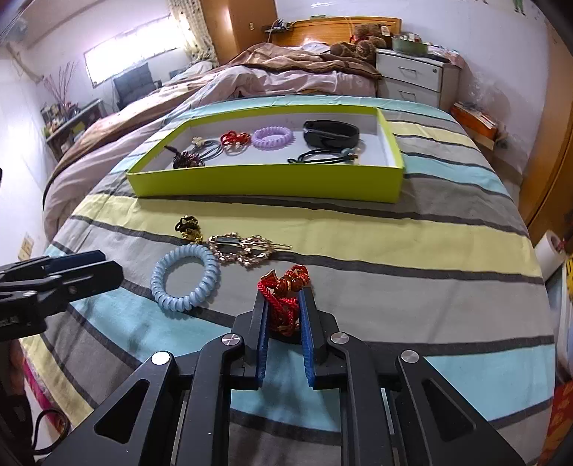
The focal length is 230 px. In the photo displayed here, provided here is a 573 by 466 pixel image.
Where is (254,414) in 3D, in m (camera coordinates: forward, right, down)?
(0.086, -0.015, 0.089)

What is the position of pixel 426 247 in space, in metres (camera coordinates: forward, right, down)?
(0.141, 0.100, 0.010)

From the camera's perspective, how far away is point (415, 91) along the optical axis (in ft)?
2.940

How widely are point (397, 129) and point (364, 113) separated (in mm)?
57

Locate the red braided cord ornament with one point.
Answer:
[284, 296]

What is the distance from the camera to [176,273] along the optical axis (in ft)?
0.499

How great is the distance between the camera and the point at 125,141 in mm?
563

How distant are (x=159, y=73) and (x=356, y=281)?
3.124 metres

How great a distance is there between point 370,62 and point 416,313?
139.9 cm

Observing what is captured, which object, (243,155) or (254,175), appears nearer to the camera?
(254,175)

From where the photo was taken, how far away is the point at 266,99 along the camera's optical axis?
0.393 m

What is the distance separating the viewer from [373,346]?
104mm

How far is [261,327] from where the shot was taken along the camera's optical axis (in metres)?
0.086

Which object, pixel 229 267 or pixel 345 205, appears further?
pixel 345 205

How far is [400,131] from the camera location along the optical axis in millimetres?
260

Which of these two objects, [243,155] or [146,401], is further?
[243,155]

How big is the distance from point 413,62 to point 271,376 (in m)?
1.321

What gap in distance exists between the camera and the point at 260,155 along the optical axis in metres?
0.240
